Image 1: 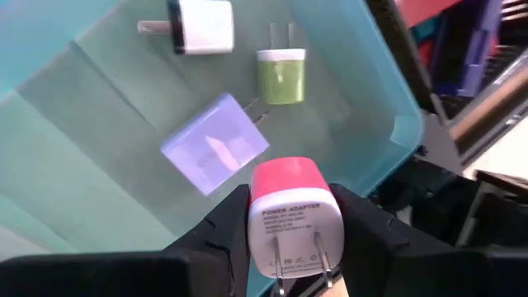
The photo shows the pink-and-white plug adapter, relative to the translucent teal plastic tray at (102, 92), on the right.
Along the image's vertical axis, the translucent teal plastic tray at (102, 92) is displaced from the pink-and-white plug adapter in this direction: up.
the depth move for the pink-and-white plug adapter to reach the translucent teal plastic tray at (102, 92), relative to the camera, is farther
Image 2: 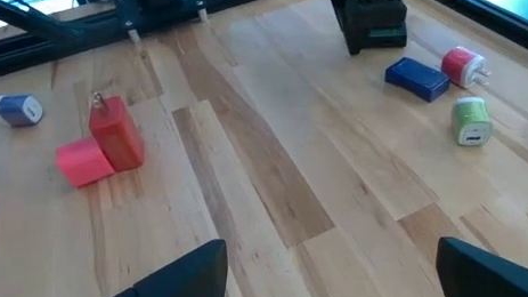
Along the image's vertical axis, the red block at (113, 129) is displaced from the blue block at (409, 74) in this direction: down.
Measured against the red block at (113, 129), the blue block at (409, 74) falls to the right in the image.
